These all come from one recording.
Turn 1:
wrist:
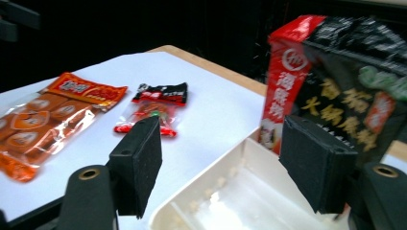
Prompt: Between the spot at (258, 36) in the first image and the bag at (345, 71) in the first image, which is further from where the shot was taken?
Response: The spot at (258, 36) in the first image

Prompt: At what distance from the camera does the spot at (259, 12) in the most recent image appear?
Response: 1.5 m

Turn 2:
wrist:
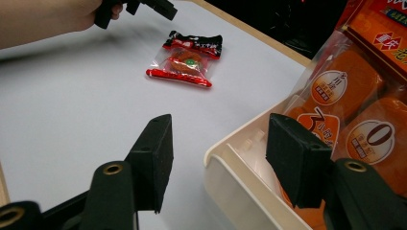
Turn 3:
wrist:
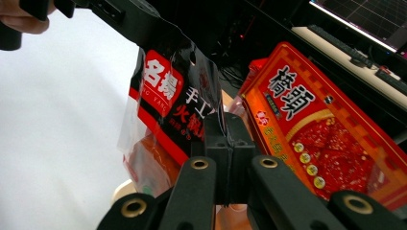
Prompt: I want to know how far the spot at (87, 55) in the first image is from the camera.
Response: 1.0 m

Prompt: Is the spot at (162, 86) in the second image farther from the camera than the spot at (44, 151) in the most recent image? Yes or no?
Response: Yes

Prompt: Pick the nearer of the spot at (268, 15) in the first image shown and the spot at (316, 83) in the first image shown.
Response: The spot at (316, 83) in the first image shown

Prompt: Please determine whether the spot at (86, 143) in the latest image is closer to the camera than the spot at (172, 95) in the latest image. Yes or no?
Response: No

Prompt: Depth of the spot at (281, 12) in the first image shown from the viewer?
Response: 1.9 m

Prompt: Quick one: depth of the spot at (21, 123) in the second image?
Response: 0.3 m

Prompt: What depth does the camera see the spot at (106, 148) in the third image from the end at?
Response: 0.3 m

